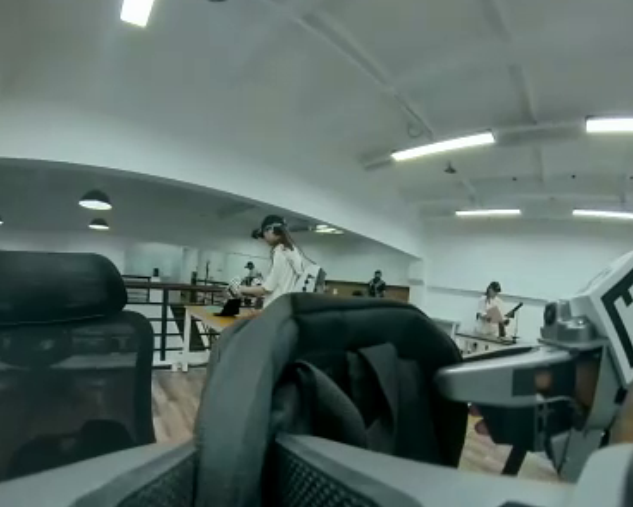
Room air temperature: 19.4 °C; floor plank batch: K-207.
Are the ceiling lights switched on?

Yes, they are on.

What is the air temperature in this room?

19.4 °C

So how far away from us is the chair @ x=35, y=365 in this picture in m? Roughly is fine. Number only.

0.3

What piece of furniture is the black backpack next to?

The black backpack is next to a black mesh office chair.

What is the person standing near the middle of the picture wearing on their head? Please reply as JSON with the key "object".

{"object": "dark cap"}

